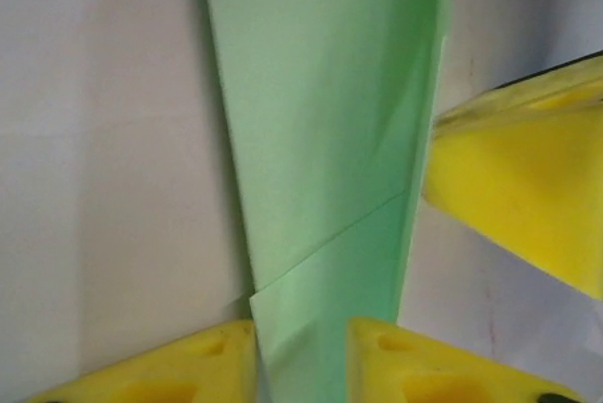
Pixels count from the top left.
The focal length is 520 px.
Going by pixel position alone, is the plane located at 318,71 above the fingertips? yes
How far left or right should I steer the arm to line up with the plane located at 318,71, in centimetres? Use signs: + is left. -0.3
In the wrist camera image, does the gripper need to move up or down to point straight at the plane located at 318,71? up
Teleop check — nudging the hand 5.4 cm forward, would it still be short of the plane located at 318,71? no
